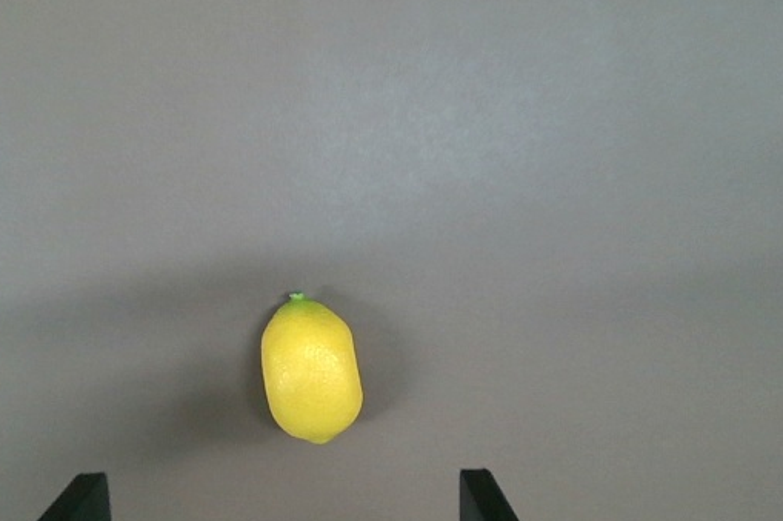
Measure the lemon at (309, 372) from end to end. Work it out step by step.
Physical size ≈ 9.4 cm
Edges: (296, 292), (322, 443)
Size in pixels = √((322 − 296)² + (443 − 292)²) = 153 px
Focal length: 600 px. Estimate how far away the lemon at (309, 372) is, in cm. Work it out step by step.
Distance = focal length × physical size ÷ size in pixels = 600 × 9.4 ÷ 153 = 36.9 cm
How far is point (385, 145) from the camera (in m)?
0.383
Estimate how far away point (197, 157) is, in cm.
38.4
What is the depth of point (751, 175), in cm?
38.3
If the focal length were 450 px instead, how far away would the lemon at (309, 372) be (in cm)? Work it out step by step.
Distance = focal length × physical size ÷ size in pixels = 450 × 9.4 ÷ 153 = 27.6 cm
